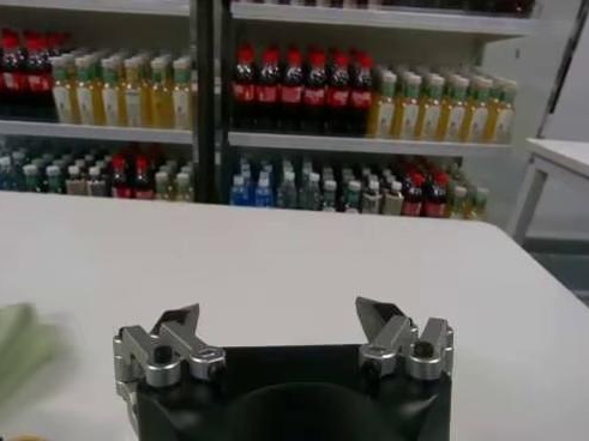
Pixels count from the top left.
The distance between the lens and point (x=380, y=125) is 1244 mm.
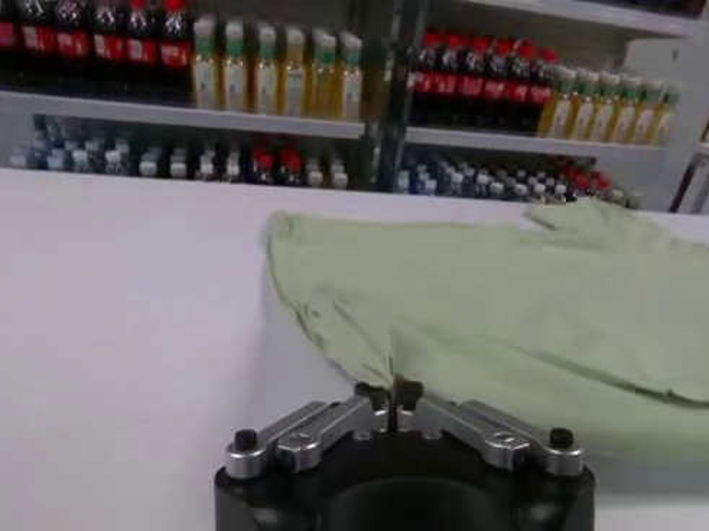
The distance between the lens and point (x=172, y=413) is 263 mm.
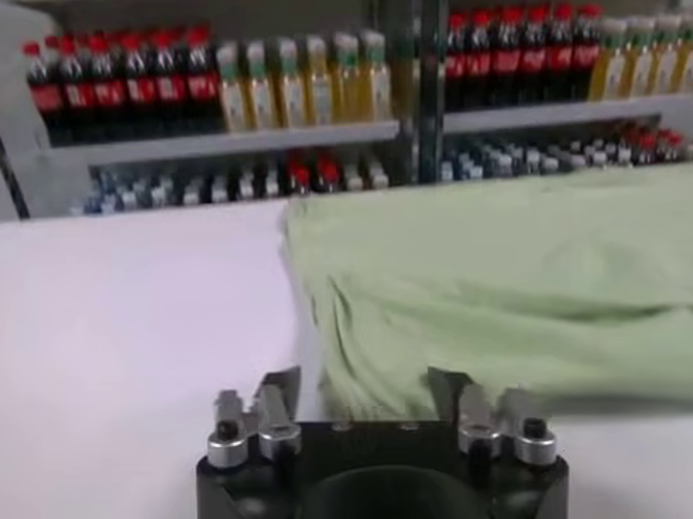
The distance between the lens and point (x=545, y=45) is 1184 mm.
